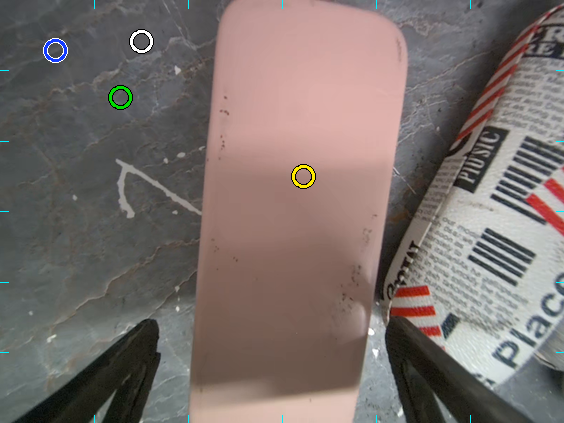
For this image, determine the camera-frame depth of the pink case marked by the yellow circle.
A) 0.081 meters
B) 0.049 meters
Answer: A) 0.081 meters
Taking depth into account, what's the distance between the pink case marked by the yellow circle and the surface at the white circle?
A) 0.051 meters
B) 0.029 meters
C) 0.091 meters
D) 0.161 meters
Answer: C) 0.091 meters
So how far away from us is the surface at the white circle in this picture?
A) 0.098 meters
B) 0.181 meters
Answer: A) 0.098 meters
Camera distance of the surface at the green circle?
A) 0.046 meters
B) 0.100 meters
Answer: B) 0.100 meters
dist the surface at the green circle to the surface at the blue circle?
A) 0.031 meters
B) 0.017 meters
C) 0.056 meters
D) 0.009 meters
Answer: A) 0.031 meters
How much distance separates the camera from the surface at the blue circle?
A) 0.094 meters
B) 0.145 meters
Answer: A) 0.094 meters
